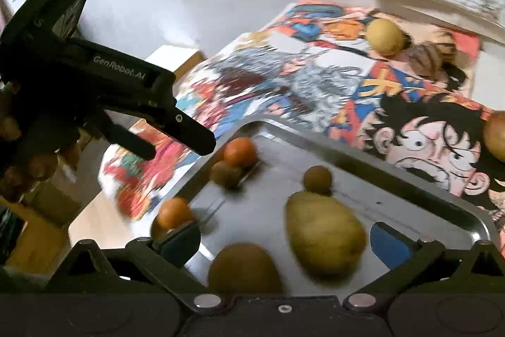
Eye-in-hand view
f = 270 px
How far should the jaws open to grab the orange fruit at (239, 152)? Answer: Best guess: 3.4 cm.
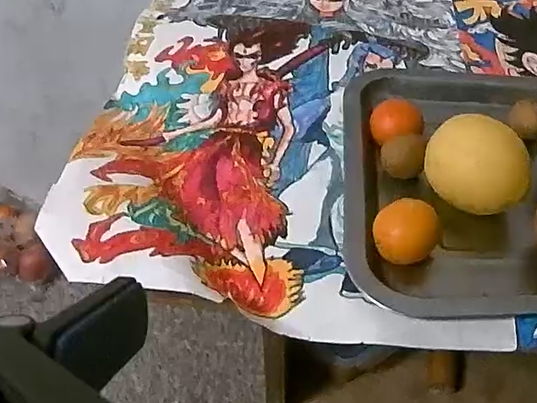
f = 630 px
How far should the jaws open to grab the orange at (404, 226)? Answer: Best guess: 3.4 cm.
